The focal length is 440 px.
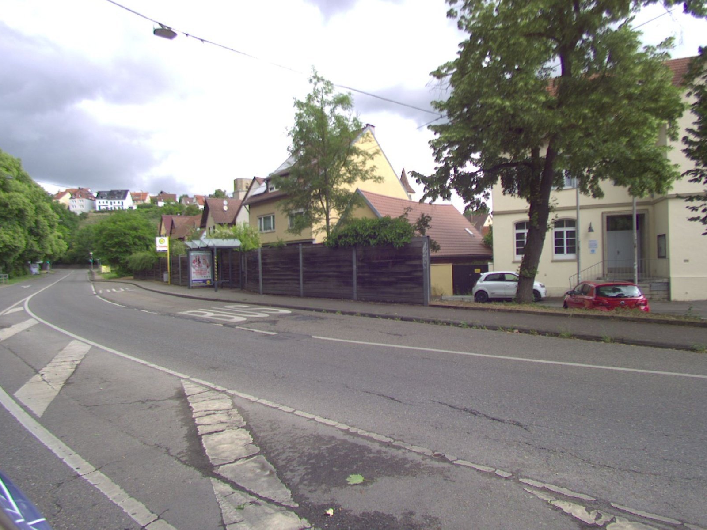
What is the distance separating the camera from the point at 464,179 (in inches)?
595

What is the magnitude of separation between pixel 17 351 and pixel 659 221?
2516 cm

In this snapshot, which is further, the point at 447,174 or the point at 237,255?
the point at 237,255

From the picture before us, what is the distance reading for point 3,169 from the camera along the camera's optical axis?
1971 inches

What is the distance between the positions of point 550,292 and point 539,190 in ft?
37.6

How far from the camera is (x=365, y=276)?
49.3 ft

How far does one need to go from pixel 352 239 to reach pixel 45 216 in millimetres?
54341

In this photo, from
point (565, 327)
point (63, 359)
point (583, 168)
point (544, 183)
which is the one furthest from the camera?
point (583, 168)

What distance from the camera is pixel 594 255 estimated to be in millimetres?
23078

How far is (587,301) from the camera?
14.0 m

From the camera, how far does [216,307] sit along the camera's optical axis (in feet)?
54.6

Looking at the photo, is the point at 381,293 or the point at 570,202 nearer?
the point at 381,293

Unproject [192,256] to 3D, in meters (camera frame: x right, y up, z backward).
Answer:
(-9.53, 0.46, -26.02)

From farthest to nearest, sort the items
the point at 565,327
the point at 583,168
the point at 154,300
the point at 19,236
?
the point at 19,236
the point at 154,300
the point at 583,168
the point at 565,327

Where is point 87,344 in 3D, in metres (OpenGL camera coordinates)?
(-5.43, -1.58, -8.97)

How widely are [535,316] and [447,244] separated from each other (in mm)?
21143

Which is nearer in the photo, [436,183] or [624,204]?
[436,183]

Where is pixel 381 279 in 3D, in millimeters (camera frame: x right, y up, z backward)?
(909, -480, -14573)

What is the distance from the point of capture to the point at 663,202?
20.7 meters

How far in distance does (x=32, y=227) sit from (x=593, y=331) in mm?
63653

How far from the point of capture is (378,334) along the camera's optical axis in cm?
950

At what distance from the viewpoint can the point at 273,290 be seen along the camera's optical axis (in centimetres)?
1896

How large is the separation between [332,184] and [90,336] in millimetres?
9403
